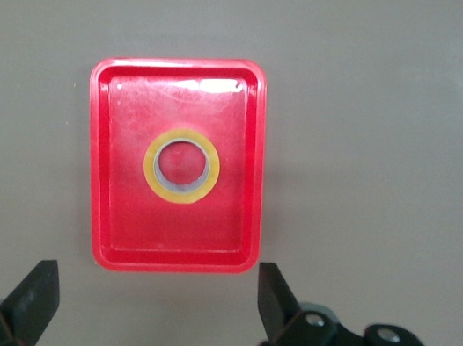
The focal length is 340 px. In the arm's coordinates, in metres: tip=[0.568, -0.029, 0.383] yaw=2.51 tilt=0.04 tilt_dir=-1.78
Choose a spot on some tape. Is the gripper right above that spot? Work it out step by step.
Tape: pixel (171, 191)
Spot straight below the gripper: (179, 165)
Error right in the picture ≈ -0.012 m
Error up in the picture ≈ -0.033 m
Picture right, in the arm's axes = (cos(yaw), sin(yaw)) = (cos(2.51), sin(2.51)) = (-0.807, 0.590)
Picture up, in the arm's axes = (-sin(yaw), cos(yaw)) = (-0.590, -0.807)
Move = error right × picture right + error up × picture up = -0.012 × (-0.807, 0.590) + (-0.033) × (-0.590, -0.807) = (0.029, 0.020) m
Target = tip + move = (0.568, -0.029) + (0.029, 0.020) = (0.597, -0.009) m
Distance to move = √(0.029² + 0.020²) = 0.035 m
Lined up (within 0.02 m)? 0.035 ≥ 0.02, so no
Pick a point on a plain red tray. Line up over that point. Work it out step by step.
Plain red tray: pixel (143, 99)
Spot straight below the gripper: (179, 165)
Error right in the picture ≈ -0.055 m
Error up in the picture ≈ 0.106 m
Picture right, in the arm's axes = (cos(yaw), sin(yaw)) = (cos(2.51), sin(2.51)) = (-0.807, 0.590)
Picture up, in the arm's axes = (-sin(yaw), cos(yaw)) = (-0.590, -0.807)
Move = error right × picture right + error up × picture up = -0.055 × (-0.807, 0.590) + 0.106 × (-0.590, -0.807) = (-0.018, -0.118) m
Target = tip + move = (0.568, -0.029) + (-0.018, -0.118) = (0.550, -0.147) m
Distance to move = √((-0.018)² + (-0.118)²) = 0.119 m
Lined up already (within 0.02 m)? 0.119 ≥ 0.02, so no
